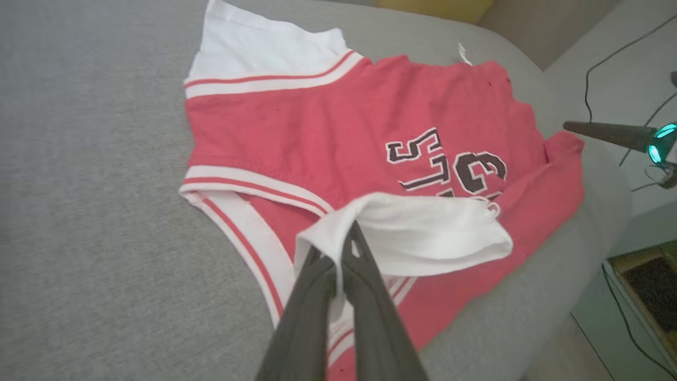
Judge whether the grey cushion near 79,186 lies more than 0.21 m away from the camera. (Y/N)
N
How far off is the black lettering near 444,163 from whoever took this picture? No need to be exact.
0.24 m, roughly.
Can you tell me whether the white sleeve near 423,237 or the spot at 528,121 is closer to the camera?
the white sleeve near 423,237
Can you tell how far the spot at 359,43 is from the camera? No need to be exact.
Approximately 0.30 m.
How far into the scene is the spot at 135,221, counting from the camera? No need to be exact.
It's about 0.14 m away.
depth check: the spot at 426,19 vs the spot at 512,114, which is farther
The spot at 426,19.
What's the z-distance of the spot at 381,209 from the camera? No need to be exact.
I'd say 0.12 m.
